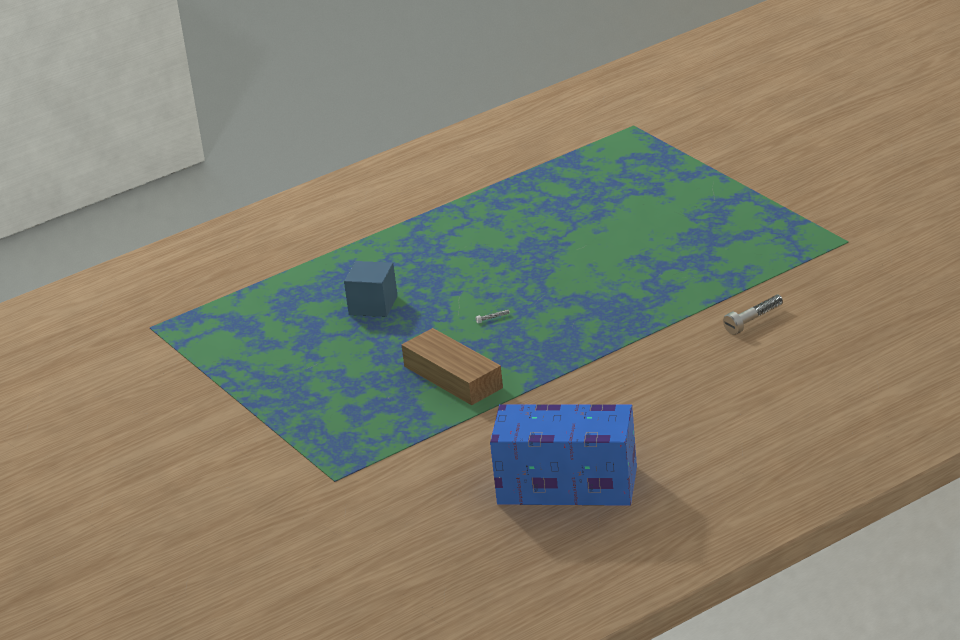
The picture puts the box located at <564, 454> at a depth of 7.5 ft.
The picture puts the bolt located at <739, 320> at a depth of 8.3 ft.
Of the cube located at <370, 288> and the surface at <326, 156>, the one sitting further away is the surface at <326, 156>.
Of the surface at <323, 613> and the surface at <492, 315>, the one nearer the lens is the surface at <323, 613>.
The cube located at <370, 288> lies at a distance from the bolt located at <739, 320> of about 1.3 ft.
